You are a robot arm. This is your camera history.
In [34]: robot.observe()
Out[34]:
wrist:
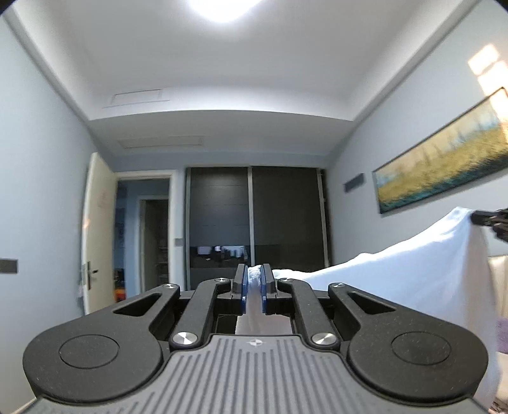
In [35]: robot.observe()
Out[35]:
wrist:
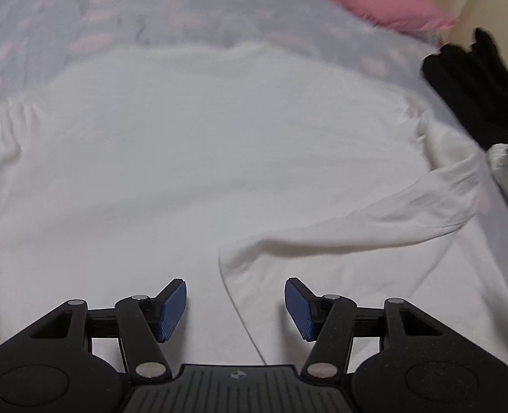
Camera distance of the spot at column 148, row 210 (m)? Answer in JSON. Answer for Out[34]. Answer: {"estimate_m": 3.11}
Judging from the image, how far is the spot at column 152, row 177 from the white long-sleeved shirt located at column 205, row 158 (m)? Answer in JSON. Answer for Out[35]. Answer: {"estimate_m": 0.05}
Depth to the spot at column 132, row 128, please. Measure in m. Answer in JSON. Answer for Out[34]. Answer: {"estimate_m": 1.86}
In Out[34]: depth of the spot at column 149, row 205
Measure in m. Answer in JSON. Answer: {"estimate_m": 3.12}
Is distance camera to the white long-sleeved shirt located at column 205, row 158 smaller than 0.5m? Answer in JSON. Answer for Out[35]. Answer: {"estimate": true}
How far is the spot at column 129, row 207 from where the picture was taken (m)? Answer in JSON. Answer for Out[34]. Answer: {"estimate_m": 2.91}
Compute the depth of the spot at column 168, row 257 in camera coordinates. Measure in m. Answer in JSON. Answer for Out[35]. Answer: {"estimate_m": 0.18}
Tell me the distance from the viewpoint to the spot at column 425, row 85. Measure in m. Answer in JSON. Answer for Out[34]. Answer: {"estimate_m": 1.14}
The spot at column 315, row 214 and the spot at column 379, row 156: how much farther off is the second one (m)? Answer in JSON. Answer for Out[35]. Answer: {"estimate_m": 0.07}
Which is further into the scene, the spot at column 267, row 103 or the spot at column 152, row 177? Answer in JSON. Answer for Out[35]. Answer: {"estimate": "spot at column 267, row 103"}
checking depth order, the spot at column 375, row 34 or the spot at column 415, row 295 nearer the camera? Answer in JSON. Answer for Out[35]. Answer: {"estimate": "spot at column 415, row 295"}
